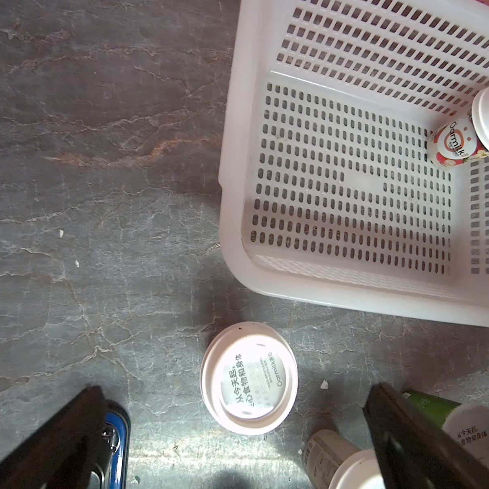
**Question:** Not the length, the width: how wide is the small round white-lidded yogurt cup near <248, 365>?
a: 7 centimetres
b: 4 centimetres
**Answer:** a

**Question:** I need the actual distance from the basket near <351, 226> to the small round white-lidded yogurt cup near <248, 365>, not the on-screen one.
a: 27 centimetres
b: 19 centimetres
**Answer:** b

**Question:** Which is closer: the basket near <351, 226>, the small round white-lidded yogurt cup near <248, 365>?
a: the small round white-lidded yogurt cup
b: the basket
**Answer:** a

